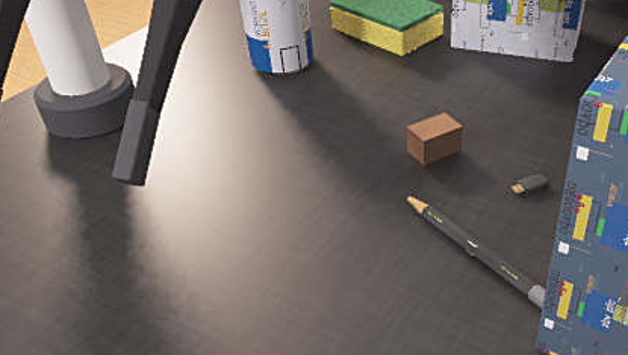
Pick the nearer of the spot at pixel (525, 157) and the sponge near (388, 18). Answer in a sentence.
Looking at the spot at pixel (525, 157) and the sponge near (388, 18), the camera sits closer to the spot at pixel (525, 157).

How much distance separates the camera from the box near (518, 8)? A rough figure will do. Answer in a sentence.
The box near (518, 8) appears at a camera distance of 62 centimeters.

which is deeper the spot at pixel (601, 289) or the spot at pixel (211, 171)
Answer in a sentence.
Of the spot at pixel (601, 289) and the spot at pixel (211, 171), the one farther from the camera is the spot at pixel (211, 171).

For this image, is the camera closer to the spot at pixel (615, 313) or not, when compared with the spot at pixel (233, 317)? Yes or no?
Yes.

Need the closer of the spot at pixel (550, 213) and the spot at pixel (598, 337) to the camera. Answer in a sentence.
The spot at pixel (550, 213) and the spot at pixel (598, 337) differ in depth, and the closer of them is the spot at pixel (598, 337).

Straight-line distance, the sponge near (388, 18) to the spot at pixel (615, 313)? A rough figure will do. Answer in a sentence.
distance from the sponge near (388, 18) to the spot at pixel (615, 313) is roughly 42 centimeters

